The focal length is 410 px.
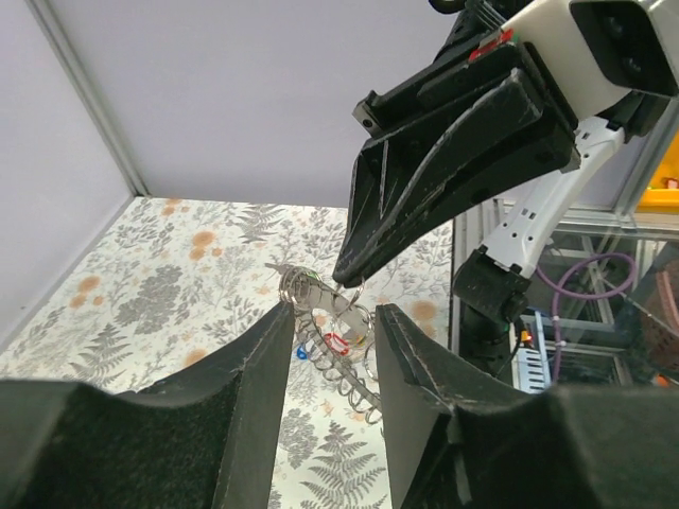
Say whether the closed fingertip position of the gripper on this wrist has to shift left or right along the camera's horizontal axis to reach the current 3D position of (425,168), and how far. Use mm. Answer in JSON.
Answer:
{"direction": "right", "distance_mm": 42}

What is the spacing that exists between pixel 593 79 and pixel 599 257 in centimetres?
65.5

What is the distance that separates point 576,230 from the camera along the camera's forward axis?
75.4 cm

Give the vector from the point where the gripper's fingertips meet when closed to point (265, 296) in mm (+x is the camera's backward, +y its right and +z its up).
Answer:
(-547, -125, -43)

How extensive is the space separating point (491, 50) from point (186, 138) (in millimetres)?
809

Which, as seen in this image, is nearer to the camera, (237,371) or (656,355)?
(237,371)

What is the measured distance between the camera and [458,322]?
0.619 m

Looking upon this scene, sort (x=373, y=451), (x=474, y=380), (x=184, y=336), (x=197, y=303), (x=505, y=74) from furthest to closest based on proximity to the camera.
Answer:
(x=197, y=303)
(x=184, y=336)
(x=373, y=451)
(x=505, y=74)
(x=474, y=380)

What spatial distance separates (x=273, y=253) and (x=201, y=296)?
0.486 feet

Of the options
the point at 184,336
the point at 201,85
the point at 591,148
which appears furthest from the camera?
the point at 201,85

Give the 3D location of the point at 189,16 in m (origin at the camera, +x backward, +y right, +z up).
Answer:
(-0.680, -0.254, 0.406)

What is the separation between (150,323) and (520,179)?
0.647 meters

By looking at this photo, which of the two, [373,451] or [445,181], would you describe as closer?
[445,181]

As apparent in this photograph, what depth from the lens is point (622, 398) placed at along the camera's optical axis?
0.033 metres

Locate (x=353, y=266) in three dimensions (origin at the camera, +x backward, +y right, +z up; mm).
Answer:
(-205, 6, -3)

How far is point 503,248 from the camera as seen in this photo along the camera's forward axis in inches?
19.60

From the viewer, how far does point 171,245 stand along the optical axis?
2.658 ft

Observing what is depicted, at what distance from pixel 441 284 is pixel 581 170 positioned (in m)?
0.283

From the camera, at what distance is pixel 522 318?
0.623 meters

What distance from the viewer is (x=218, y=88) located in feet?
2.507

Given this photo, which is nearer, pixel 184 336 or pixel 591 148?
pixel 591 148

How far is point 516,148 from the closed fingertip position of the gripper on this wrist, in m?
0.110

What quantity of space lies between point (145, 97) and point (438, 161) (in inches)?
31.66

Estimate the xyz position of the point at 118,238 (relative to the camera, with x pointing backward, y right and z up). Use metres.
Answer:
(-0.843, -0.460, 0.045)

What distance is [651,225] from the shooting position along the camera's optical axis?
73.1cm

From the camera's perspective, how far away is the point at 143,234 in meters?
0.843

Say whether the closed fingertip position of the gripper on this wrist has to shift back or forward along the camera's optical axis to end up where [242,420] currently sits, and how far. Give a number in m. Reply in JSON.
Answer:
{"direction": "back", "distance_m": 0.075}
